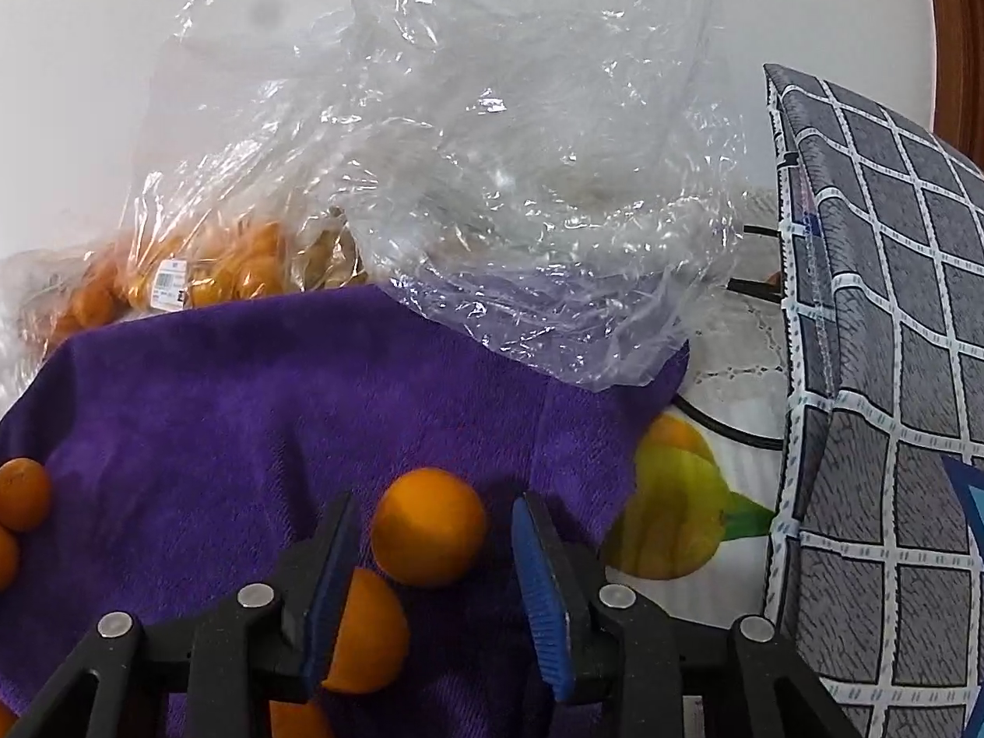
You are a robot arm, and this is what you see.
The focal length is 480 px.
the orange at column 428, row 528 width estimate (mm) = 29
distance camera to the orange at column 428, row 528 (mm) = 115
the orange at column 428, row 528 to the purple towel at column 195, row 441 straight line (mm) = 148
